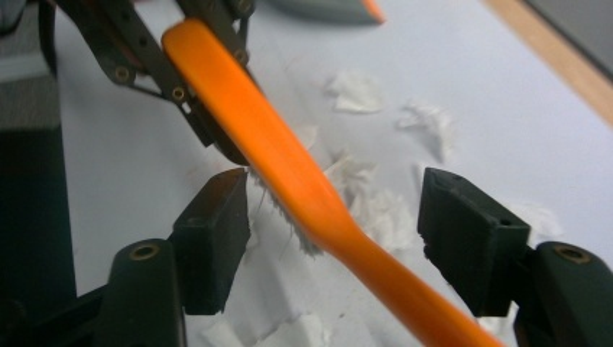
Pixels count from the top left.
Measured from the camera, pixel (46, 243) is 214mm away.
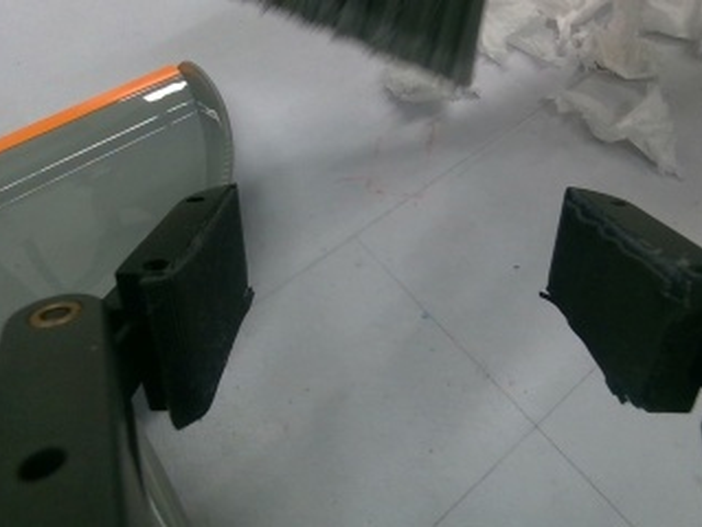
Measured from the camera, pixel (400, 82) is 227mm away.
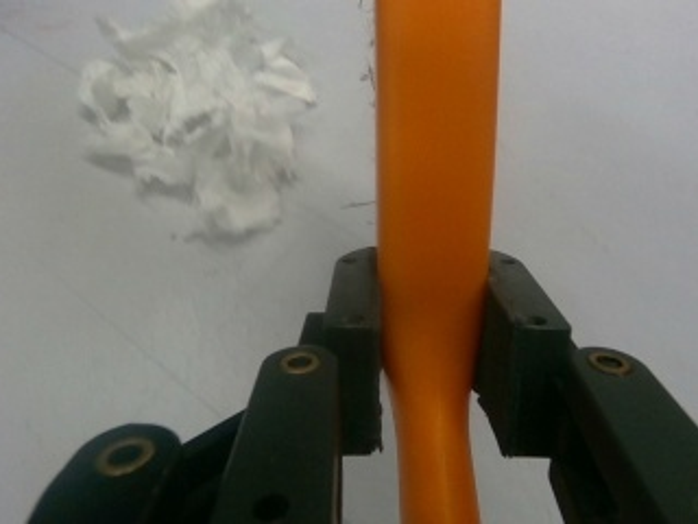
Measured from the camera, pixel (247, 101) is 264mm away.
